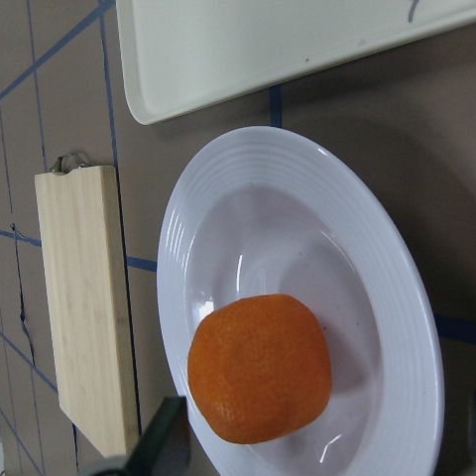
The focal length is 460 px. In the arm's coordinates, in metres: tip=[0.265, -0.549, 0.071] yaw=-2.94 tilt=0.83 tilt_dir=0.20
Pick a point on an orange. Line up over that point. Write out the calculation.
Orange: at (262, 367)
Spot straight below the gripper: (395, 375)
Error right in the image ~ -0.052 m
Error up in the image ~ -0.003 m
Image right, in the arm's axes = (cos(yaw), sin(yaw)) = (cos(-2.94), sin(-2.94)) = (-0.980, -0.200)
Image up, in the arm's axes = (-sin(yaw), cos(yaw)) = (0.200, -0.980)
Move = error right * image right + error up * image up = -0.052 * (-0.980, -0.200) + (-0.003) * (0.200, -0.980) = (0.050, 0.013) m
Target = tip + move = (0.265, -0.549) + (0.050, 0.013) = (0.315, -0.536) m
Length of the move = sqrt(0.050**2 + 0.013**2) = 0.052 m
Lined up already (within 0.02 m)? 0.052 >= 0.02, so no
